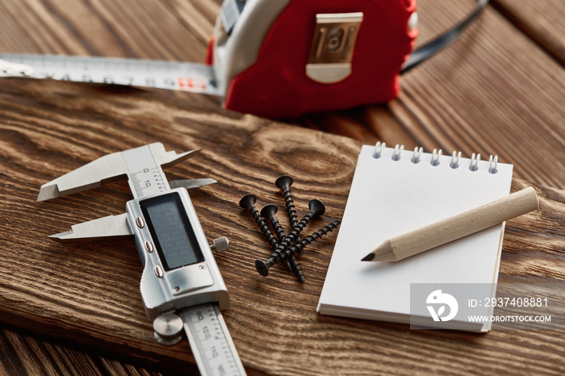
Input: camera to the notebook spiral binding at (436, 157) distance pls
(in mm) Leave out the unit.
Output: 402
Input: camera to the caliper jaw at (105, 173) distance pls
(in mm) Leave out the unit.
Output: 398
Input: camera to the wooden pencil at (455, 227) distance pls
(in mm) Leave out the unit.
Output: 367
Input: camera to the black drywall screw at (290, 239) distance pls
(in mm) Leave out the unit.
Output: 374
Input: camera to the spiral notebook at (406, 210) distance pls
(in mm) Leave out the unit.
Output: 384
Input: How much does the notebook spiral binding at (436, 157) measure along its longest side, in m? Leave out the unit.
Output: 0.054
